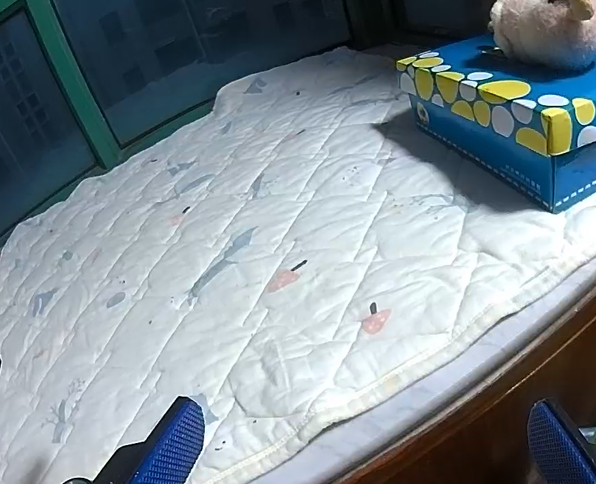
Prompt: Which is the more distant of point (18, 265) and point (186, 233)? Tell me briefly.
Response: Point (18, 265) is the more distant one.

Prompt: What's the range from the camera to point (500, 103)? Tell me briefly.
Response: I'd say 272mm.

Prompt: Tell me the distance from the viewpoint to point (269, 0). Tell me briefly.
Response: 779mm.

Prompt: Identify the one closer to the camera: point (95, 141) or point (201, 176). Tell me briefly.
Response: Point (201, 176) is in front.

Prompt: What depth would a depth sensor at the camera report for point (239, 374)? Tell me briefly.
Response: Maybe 274mm.

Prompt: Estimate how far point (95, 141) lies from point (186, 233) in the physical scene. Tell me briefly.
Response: They're about 465mm apart.

